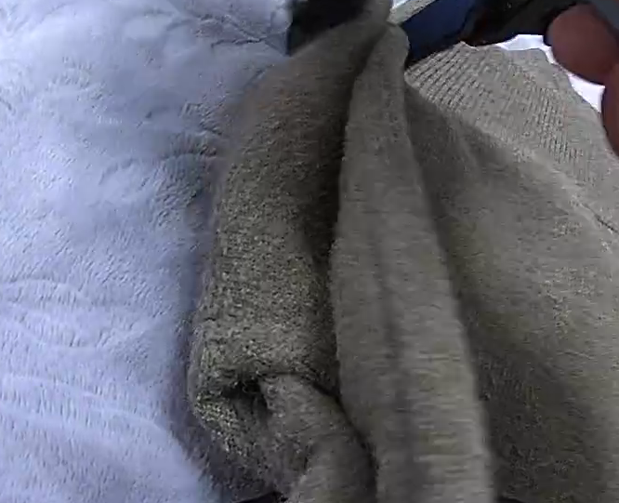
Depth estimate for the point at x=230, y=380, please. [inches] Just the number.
3.7
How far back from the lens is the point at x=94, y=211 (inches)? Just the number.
4.7
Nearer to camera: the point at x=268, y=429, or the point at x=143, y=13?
point at x=268, y=429
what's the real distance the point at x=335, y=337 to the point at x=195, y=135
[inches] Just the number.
2.8
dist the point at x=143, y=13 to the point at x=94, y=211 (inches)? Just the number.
3.1
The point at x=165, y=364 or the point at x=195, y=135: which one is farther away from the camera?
point at x=195, y=135
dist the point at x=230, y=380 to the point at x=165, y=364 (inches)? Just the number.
0.7
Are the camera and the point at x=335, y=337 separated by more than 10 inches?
No
